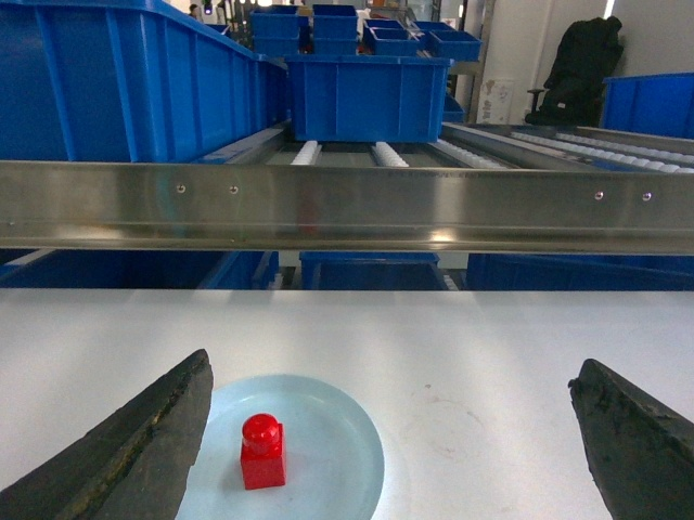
viewer distance to pixel (x=67, y=133): 0.446 m
which farther pixel (x=405, y=462) vs pixel (x=433, y=333): Pixel (x=433, y=333)
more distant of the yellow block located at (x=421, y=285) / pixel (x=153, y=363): No yellow block in view
